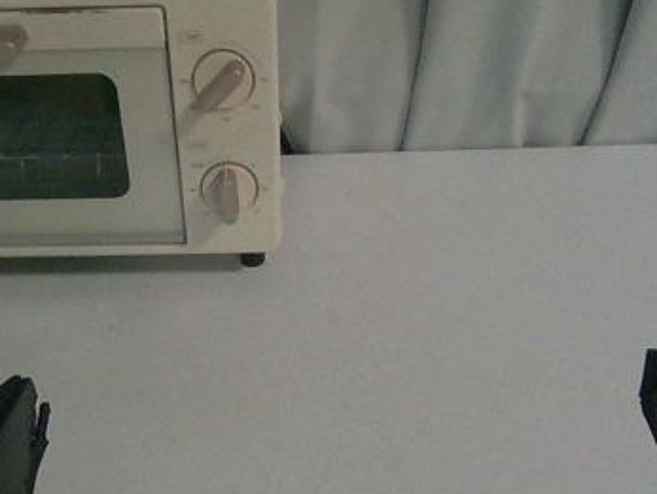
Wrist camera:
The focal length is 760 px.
Measured from the camera, pixel (144, 477) is 15.7in away.
Pixel (601, 288) lies at a distance from pixel (362, 282) of about 6.6in.
The real-world distance between pixel (570, 277) and pixel (423, 398) is approximately 6.8in.
Pixel (423, 398) appears at a camera distance of 18.1in.
Out of pixel (551, 413) and pixel (570, 277), the one further from the camera is pixel (570, 277).
Looking through the camera, pixel (601, 288) is about 22.0in away.
Pixel (362, 282) is at a depth of 21.7in.
The Euclidean distance from pixel (40, 296) to pixel (144, 477) measures 7.1in.
